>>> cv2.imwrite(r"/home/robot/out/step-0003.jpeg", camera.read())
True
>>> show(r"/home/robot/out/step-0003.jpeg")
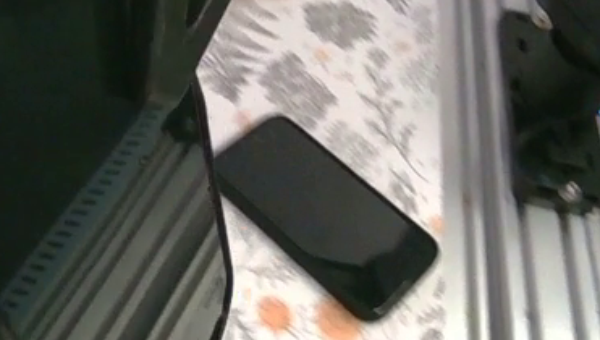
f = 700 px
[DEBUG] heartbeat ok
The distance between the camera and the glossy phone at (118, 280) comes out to 12.8 centimeters.
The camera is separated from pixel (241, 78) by 52.5 centimeters.
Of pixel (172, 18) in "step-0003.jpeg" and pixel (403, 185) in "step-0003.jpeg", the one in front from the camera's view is pixel (172, 18) in "step-0003.jpeg".
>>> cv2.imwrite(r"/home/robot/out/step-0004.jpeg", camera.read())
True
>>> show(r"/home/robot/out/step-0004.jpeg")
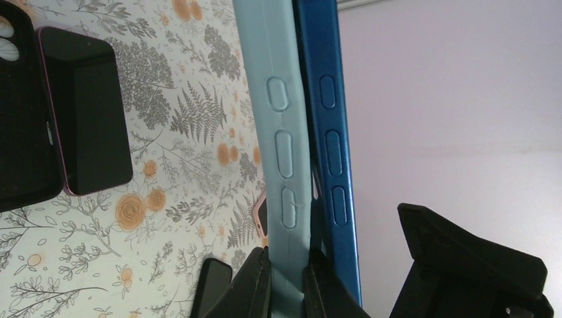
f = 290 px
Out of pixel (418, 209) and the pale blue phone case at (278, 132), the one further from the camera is pixel (418, 209).
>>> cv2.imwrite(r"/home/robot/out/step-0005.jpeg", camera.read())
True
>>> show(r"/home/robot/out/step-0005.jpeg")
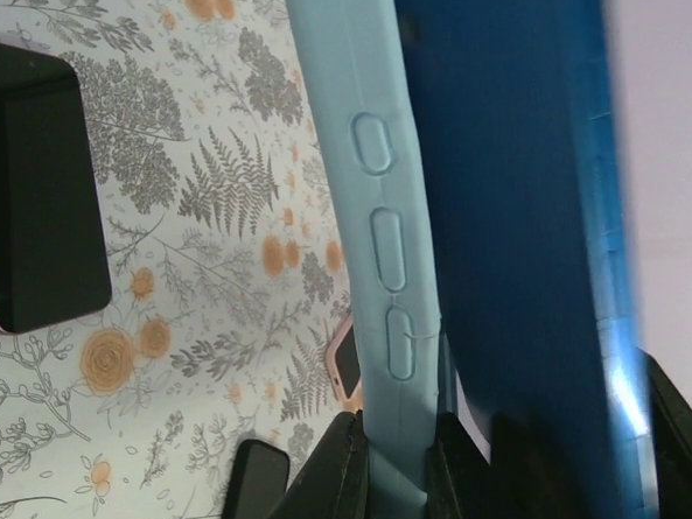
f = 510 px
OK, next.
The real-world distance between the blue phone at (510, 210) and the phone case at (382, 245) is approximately 2.3 centimeters.
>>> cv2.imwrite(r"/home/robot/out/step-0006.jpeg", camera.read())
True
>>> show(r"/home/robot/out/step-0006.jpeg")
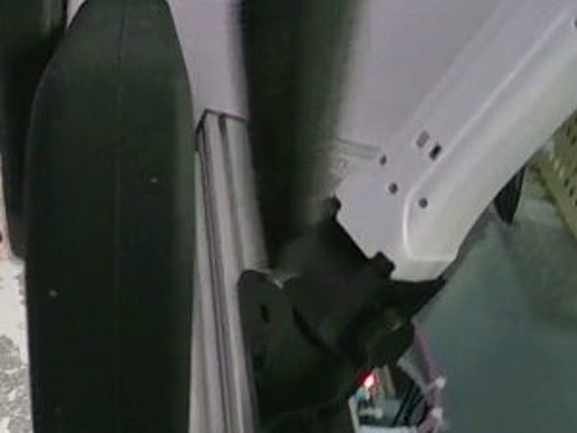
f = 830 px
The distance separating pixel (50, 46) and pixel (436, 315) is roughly 64.4 centimeters.
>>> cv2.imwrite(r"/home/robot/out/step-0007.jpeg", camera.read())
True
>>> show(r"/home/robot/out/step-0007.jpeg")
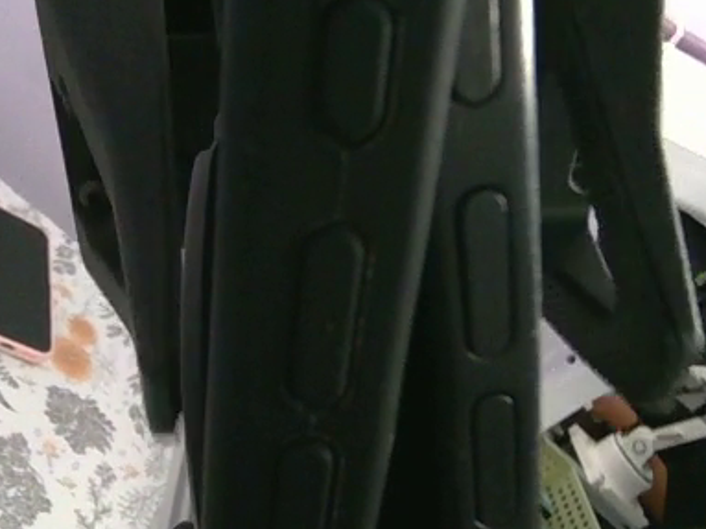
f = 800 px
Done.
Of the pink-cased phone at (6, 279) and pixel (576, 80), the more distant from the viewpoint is the pink-cased phone at (6, 279).
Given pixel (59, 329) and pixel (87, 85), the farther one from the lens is pixel (59, 329).
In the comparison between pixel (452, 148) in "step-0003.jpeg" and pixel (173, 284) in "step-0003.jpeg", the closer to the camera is pixel (173, 284) in "step-0003.jpeg".
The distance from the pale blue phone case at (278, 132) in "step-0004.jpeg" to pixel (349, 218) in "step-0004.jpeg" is 3.8 centimeters.
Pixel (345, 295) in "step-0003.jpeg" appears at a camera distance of 43.1 centimeters.
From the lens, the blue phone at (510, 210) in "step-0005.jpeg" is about 7.8 centimeters away.
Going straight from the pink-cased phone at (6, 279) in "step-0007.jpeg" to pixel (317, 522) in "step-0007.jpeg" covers 59.1 centimeters.
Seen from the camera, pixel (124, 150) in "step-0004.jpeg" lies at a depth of 30.1 centimeters.
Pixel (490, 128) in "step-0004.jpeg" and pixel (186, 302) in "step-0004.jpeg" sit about 74.2 centimeters from each other.
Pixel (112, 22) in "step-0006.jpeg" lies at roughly 7.6 centimeters from the camera.
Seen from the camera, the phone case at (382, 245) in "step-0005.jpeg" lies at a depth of 7.1 centimeters.
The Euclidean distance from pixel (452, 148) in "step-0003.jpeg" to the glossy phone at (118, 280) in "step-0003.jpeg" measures 42.8 centimeters.
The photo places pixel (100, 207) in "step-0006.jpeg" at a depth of 6.4 centimeters.
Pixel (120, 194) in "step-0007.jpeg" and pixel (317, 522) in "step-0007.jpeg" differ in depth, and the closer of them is pixel (317, 522) in "step-0007.jpeg".
